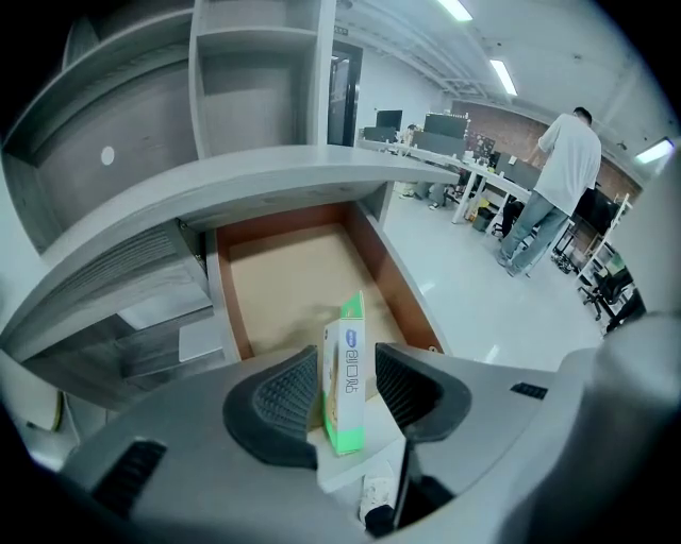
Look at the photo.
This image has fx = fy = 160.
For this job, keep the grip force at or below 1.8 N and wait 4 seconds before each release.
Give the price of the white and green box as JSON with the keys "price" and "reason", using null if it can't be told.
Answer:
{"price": null, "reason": "The photo doesn't show what the box costs."}
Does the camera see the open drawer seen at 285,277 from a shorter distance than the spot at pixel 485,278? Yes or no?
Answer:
Yes.
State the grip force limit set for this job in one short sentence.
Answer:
The grip force limit is 1.8 N.
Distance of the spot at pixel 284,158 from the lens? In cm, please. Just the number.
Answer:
11.6
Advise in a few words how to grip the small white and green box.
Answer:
Gently, to avoid crushing it.
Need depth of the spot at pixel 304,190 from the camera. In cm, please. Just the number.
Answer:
14.6
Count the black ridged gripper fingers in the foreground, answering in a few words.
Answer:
Two fingers.
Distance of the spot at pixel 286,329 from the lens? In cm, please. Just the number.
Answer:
17.2
